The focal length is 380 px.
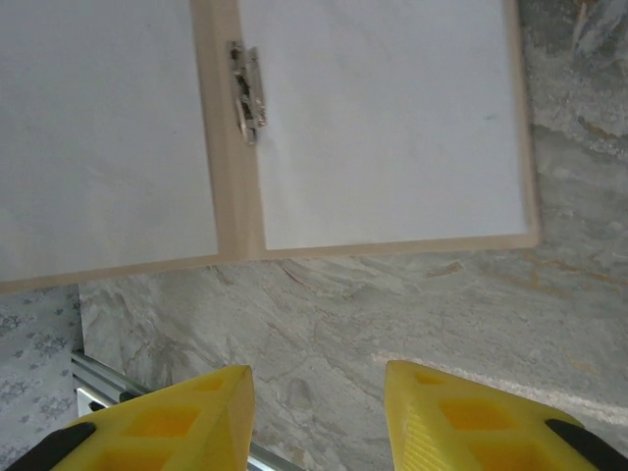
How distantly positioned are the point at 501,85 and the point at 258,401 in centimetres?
34.4

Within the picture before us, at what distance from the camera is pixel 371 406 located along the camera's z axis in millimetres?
298

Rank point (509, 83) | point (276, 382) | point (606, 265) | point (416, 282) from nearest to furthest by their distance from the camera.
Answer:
point (606, 265), point (509, 83), point (416, 282), point (276, 382)

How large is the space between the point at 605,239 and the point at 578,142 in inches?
2.07

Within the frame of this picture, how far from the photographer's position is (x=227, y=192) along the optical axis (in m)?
0.383

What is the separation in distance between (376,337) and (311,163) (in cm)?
14.6

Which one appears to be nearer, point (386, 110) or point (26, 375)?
point (386, 110)

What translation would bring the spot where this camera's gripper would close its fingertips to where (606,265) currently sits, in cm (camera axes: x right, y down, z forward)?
(15.0, -2.0, 10.4)

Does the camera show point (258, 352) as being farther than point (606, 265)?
Yes

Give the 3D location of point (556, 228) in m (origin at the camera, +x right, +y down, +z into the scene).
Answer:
(0.133, -0.004, 0.210)

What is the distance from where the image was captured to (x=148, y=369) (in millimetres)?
523

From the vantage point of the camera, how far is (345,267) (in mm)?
301

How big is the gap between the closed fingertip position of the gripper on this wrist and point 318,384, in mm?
255

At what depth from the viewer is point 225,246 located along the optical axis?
39.3 cm

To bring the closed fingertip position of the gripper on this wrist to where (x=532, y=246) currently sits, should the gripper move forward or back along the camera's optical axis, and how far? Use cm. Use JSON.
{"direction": "forward", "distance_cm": 12.5}

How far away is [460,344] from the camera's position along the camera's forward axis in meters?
0.249

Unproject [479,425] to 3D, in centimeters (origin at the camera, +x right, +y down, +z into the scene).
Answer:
(3.1, 3.6, 7.2)

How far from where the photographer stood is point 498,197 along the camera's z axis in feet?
0.744

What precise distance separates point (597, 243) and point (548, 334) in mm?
57

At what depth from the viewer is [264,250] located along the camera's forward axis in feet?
1.171

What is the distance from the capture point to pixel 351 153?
28.7 centimetres

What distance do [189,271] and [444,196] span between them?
0.997 ft

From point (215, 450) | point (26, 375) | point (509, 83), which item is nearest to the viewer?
point (215, 450)

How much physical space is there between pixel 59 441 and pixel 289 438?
340 mm

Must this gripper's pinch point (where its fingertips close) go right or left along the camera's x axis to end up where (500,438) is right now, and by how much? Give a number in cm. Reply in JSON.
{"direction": "right", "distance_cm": 2.8}

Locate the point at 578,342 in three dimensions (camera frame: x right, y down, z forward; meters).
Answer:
(0.144, 0.059, 0.208)

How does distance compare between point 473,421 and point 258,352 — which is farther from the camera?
point 258,352
